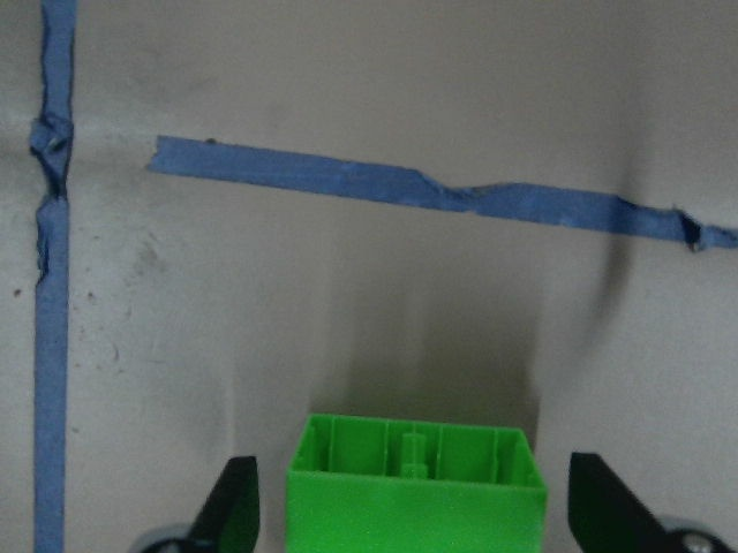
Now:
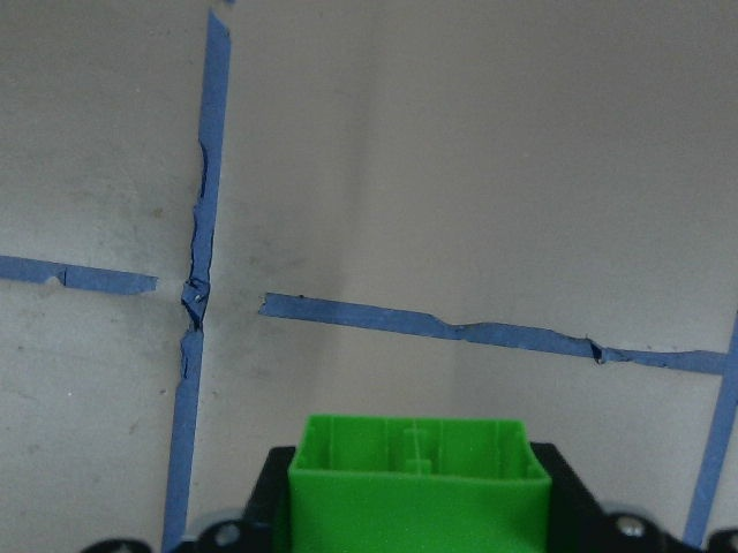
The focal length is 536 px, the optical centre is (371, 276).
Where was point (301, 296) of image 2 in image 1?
[212, 141]
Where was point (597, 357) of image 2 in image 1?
[692, 241]
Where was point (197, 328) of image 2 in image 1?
[59, 194]
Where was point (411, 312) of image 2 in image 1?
[385, 166]
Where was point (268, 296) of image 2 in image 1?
[161, 142]
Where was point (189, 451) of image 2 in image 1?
[61, 381]
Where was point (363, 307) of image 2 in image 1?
[310, 157]
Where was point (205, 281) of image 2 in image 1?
[65, 118]
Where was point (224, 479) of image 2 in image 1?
[113, 425]
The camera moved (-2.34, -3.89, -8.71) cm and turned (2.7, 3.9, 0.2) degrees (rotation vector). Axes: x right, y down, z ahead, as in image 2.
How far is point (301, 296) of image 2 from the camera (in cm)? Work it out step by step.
In image 1: (212, 141)
Lens distortion: small
With the camera's turn undone = (212, 141) rotated by (-2.7, -3.9, -0.2) degrees = (173, 165)
Disparity in y = 165 − 296 = -131 px
Pixels from centre = 165 − 276 = -111 px
Depth = (focal length × move down − pixels from centre × move ahead) ÷ disparity = (536 × (-3.89) − (-111) × (-8.71)) ÷ (-131) = (-2085.04 − 966.81) ÷ (-131) = -3051.85 ÷ (-131) = 23.3 cm
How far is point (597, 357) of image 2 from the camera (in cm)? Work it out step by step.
In image 1: (692, 241)
Lens distortion: small
With the camera's turn undone = (692, 241) rotated by (-2.7, -3.9, -0.2) degrees = (644, 266)
Disparity in y = 266 − 357 = -91 px
Pixels from centre = 266 − 276 = -10 px
Depth = (focal length × move down − pixels from centre × move ahead) ÷ disparity = (536 × (-3.89) − (-10) × (-8.71)) ÷ (-91) = (-2085.04 − 87.1) ÷ (-91) = -2172.14 ÷ (-91) = 23.9 cm
